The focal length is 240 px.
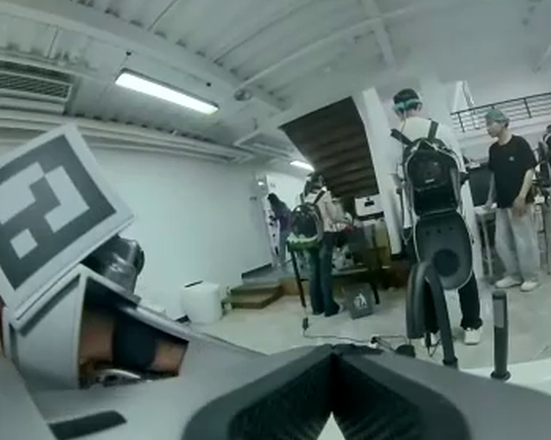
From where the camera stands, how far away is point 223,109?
3.347m

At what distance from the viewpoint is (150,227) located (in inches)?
133.33

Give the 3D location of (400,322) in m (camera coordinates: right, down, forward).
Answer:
(1.036, 0.892, 1.749)

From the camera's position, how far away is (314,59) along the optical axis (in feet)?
8.164

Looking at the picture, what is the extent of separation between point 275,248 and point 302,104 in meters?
3.062

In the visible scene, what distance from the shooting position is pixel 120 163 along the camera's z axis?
3161 millimetres

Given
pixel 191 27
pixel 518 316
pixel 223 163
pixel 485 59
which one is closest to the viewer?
pixel 518 316

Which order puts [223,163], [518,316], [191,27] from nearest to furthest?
[518,316] → [191,27] → [223,163]

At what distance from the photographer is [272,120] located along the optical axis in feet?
11.433

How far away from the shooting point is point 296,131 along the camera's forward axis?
157.16 inches

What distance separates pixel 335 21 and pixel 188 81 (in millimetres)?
1725

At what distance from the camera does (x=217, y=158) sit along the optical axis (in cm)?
441.5

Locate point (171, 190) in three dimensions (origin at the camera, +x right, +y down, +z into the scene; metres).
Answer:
(-1.633, -0.465, 3.728)

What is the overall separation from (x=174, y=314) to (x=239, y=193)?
250.4 centimetres

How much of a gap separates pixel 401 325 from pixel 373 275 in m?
0.803

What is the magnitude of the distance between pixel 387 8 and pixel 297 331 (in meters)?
3.328

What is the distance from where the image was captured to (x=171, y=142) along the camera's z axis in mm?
3319

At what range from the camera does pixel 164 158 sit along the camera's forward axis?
370.3 cm

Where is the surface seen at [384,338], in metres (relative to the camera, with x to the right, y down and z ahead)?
(0.816, 0.936, 1.604)

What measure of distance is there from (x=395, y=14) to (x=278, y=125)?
2.325 m

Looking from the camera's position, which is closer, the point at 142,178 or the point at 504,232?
the point at 504,232

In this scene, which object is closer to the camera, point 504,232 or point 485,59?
point 504,232

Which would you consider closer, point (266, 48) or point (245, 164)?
point (266, 48)
